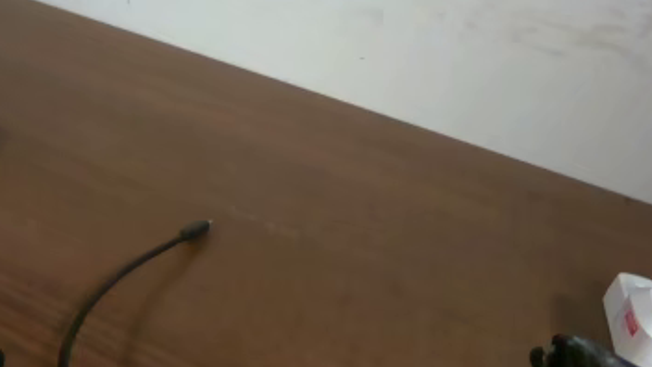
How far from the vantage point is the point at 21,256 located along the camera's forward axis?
0.331 metres

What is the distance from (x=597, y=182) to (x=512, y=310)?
0.265 meters

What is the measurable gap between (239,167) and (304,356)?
18.6cm

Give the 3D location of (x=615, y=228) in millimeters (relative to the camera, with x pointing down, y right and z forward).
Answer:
(38, 251, 559)

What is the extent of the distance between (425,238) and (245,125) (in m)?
0.188

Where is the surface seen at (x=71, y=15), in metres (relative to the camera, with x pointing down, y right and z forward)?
(-0.192, -0.292, 0.648)

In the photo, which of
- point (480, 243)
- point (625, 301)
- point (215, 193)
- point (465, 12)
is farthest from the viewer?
point (465, 12)

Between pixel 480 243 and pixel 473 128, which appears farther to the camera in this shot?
pixel 473 128

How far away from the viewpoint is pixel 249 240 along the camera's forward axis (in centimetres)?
40.3

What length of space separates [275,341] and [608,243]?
33.0cm

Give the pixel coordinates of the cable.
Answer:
(195, 232)

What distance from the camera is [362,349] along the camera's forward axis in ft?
1.149

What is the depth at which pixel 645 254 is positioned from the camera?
1.742 ft

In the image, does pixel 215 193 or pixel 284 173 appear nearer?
pixel 215 193

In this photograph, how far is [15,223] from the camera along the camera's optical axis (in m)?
0.351

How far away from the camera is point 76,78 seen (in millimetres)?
529

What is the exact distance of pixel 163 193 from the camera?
0.418 meters

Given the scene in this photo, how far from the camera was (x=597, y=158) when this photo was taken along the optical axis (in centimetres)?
61.3
